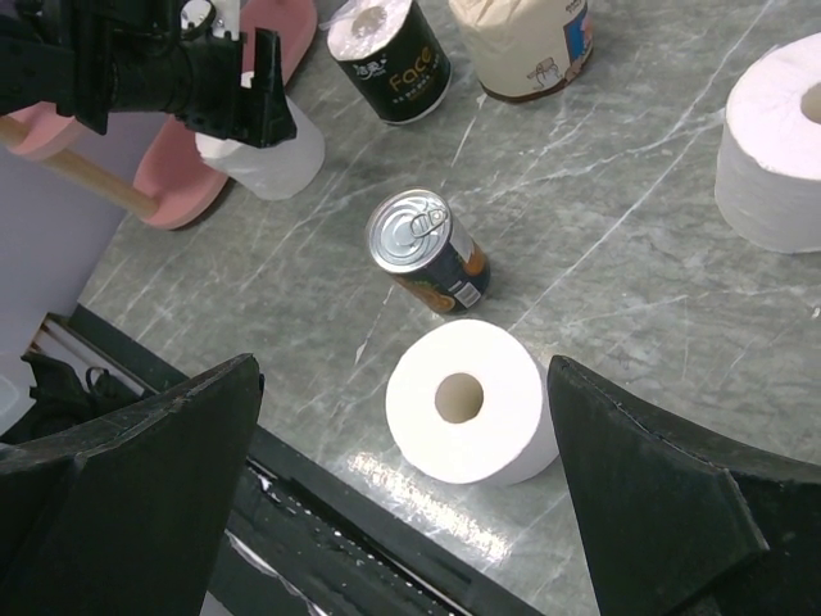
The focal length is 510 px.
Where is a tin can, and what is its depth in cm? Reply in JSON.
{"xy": [420, 244], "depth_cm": 38.7}
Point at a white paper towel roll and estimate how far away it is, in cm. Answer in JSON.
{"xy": [466, 398], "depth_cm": 35.3}
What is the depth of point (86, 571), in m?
0.07
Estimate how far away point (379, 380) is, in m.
0.49
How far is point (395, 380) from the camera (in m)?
0.36
